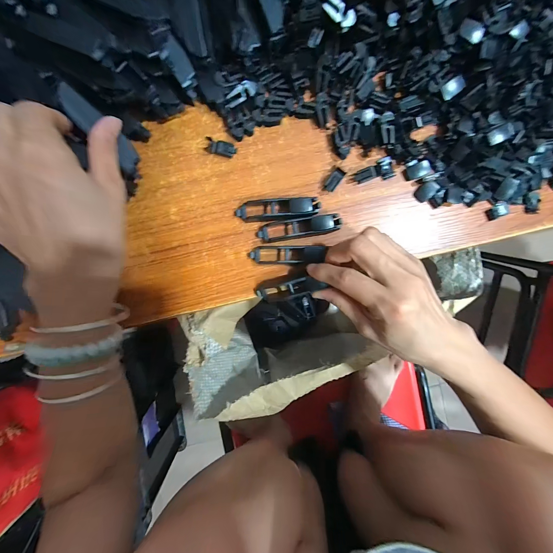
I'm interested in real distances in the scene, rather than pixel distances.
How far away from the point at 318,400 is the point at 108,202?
0.470 meters

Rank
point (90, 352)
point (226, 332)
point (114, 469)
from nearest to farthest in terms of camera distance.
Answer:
1. point (90, 352)
2. point (114, 469)
3. point (226, 332)

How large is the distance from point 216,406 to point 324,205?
0.926ft

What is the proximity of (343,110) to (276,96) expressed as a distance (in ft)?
0.197

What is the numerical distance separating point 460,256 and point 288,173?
274 mm

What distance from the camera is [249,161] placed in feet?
0.806

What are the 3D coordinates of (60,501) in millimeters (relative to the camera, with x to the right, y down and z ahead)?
(-159, 166, 193)

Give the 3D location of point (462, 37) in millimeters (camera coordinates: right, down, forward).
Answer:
(152, -195, 214)

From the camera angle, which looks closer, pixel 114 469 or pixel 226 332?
pixel 114 469

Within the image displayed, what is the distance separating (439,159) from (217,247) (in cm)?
22.3

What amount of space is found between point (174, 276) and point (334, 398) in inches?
15.26

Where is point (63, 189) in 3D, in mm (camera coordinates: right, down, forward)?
(-117, -48, 144)

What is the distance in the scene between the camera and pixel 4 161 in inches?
5.18

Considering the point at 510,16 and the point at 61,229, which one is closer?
the point at 61,229

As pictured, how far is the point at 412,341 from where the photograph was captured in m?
0.180

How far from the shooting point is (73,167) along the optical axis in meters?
0.149

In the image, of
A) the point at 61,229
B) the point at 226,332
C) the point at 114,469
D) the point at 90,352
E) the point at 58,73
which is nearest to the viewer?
the point at 61,229

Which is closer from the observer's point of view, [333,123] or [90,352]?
[90,352]

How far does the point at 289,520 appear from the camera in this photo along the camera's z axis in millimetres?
186

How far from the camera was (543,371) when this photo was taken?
51.7 centimetres

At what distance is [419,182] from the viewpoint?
0.246 m

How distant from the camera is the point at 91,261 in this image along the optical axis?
6.31 inches

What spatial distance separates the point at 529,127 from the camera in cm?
23.3
